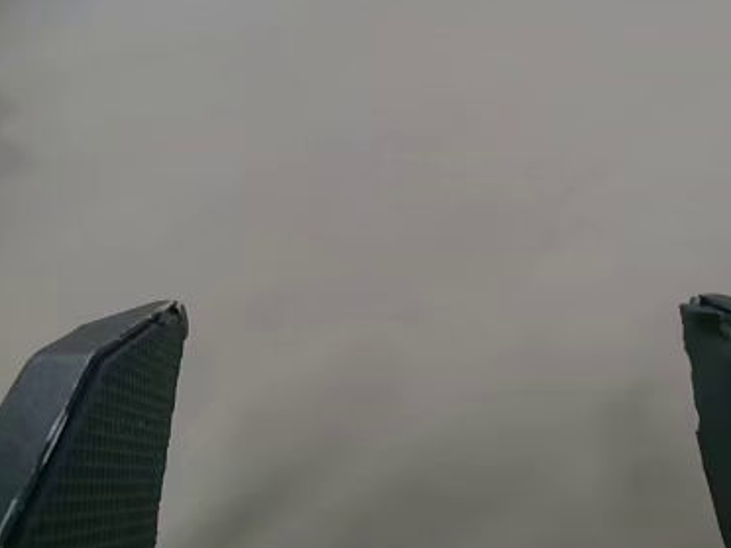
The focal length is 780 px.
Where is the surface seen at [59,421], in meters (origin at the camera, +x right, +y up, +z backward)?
(-0.026, -0.013, -0.067)

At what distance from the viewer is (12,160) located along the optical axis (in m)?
0.21

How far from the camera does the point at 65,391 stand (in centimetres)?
7.0

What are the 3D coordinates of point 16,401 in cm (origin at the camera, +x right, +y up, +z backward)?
(-3.1, -1.1, -7.0)

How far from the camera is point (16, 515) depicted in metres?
0.06

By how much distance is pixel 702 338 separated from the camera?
0.314 ft

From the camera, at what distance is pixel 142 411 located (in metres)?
0.09

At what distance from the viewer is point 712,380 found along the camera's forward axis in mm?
93

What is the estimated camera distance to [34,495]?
0.06m

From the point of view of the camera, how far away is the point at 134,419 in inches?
3.24

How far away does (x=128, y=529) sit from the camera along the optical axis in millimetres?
79

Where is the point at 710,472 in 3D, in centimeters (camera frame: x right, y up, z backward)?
(4.1, -2.3, -9.2)
